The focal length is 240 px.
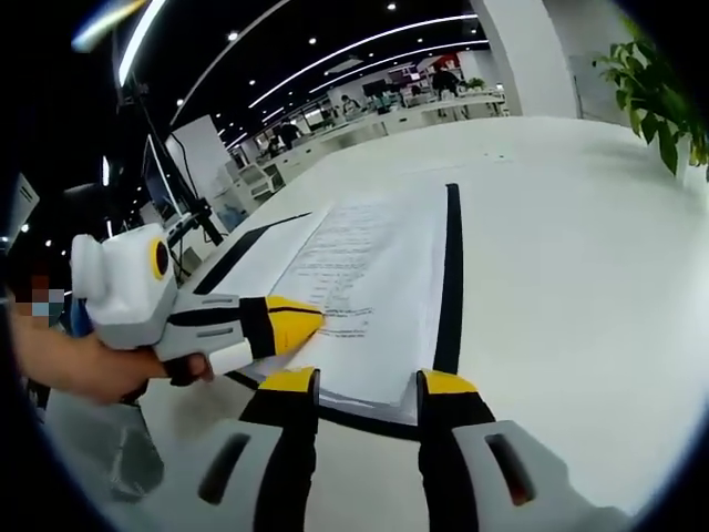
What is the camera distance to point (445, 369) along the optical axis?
0.128m

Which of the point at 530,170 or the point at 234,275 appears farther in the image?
the point at 234,275

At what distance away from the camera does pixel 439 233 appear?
0.222m

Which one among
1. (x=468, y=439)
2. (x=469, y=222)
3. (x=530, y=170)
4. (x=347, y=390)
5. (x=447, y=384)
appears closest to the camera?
(x=468, y=439)

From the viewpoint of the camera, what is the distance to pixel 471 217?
236mm

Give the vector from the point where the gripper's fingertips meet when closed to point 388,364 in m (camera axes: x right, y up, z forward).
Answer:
(0.011, 0.005, 0.009)

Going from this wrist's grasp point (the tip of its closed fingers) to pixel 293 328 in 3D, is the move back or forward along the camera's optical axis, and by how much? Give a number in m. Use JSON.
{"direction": "forward", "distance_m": 0.037}

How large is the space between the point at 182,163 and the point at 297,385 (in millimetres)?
4810

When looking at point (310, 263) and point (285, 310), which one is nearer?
point (285, 310)

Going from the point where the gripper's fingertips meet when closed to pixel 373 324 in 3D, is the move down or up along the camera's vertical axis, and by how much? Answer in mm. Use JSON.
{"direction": "up", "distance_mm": 24}

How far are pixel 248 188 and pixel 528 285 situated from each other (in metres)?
3.528

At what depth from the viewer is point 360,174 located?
1.727 feet

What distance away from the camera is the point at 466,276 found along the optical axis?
0.587ft

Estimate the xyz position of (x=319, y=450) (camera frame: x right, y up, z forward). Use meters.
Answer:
(-0.028, -0.113, 0.114)

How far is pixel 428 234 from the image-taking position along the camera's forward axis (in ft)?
0.740

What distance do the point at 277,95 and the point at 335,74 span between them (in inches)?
61.38

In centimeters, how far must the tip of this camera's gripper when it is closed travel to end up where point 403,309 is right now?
5.7

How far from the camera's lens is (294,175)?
259.9 cm

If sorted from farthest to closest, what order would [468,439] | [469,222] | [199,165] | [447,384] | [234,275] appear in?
[199,165] → [234,275] → [469,222] → [447,384] → [468,439]

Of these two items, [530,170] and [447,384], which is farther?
[530,170]

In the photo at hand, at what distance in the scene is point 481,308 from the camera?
0.152m

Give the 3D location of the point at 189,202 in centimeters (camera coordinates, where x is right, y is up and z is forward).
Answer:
(-48.2, 19.1, 49.7)

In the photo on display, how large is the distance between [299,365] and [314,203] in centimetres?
39.3

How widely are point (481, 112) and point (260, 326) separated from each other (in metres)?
4.986

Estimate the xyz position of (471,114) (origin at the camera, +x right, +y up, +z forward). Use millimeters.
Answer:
(2053, 2990, 3391)

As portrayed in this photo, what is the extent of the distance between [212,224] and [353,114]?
5529 millimetres

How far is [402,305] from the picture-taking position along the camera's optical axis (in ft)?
0.548
